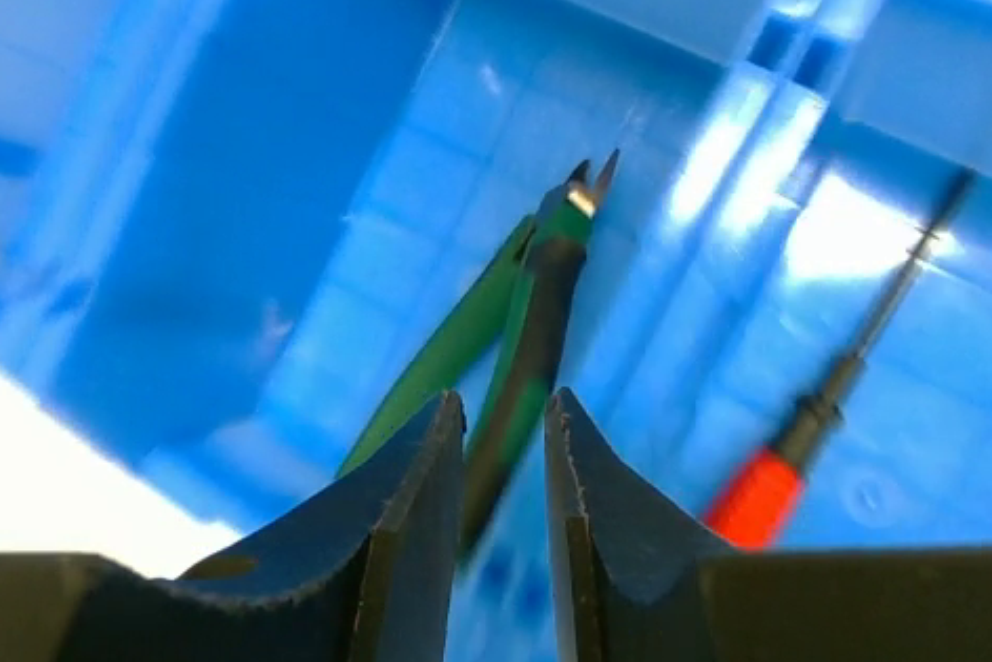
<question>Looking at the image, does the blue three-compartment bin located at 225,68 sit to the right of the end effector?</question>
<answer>No.</answer>
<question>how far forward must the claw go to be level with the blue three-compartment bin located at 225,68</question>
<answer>Approximately 0.120 m.</answer>
